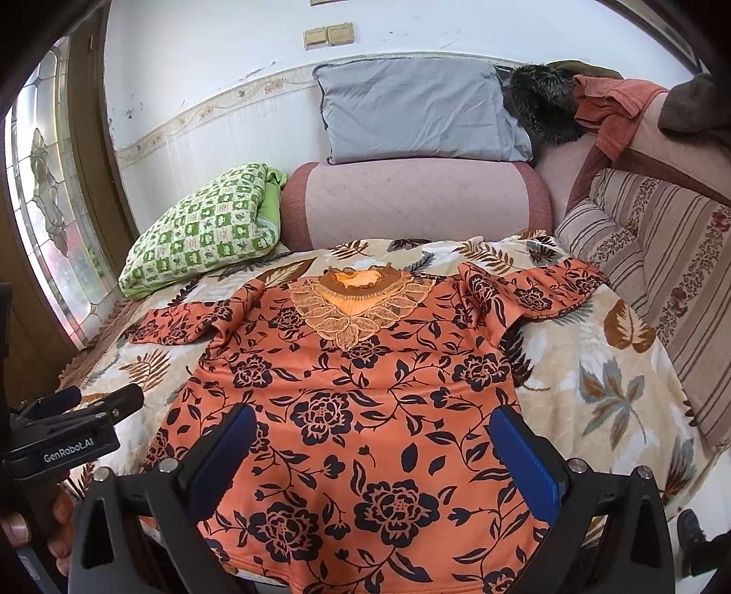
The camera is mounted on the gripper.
(1) Depth-wise, which is further back, the surface at column 444, row 268 or the surface at column 417, row 173?
1: the surface at column 444, row 268
2: the surface at column 417, row 173
Solution: 2
(2) Depth to the surface at column 471, row 518, please.
1: 12.1 inches
2: 28.0 inches
3: 18.4 inches
4: 8.0 inches
Solution: 4
(3) From where this photo was taken, how far away is the surface at column 552, row 302?
1: 16.7 inches
2: 8.0 inches
Solution: 1
(4) quick q: the surface at column 496, row 512 farther from cam than the surface at column 380, row 232?
1: Yes
2: No
Solution: 2
(5) From where this photo was taken, how far away is the surface at column 363, row 275?
1: 8.2 inches
2: 13.5 inches
3: 5.0 inches
4: 22.1 inches
Solution: 4
(6) Estimate how far the surface at column 444, row 268 lies from the surface at column 552, row 302 in the physical scene.
1: 6.4 inches
2: 4.5 inches
3: 9.1 inches
4: 12.9 inches
Solution: 3
(7) Taking depth into account, what's the distance between the surface at column 363, row 275 and the surface at column 471, row 518?
1: 28.6 inches
2: 18.3 inches
3: 44.6 inches
Solution: 2
